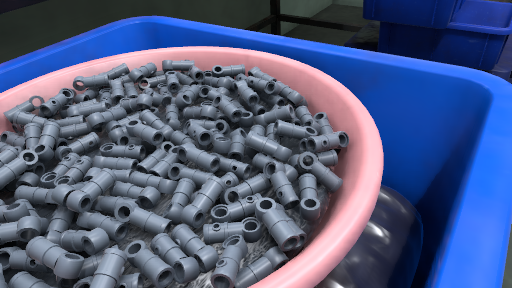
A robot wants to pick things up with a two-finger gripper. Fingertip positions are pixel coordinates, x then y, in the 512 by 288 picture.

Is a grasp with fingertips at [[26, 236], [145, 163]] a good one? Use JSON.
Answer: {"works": false, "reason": "blocked"}

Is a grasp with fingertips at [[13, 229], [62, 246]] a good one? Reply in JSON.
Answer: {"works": false, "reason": "misses"}

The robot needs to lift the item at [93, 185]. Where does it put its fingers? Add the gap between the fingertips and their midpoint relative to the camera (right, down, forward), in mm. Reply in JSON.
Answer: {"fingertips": [[67, 176], [144, 186]], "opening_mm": 64, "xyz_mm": [-100, 25, 257]}

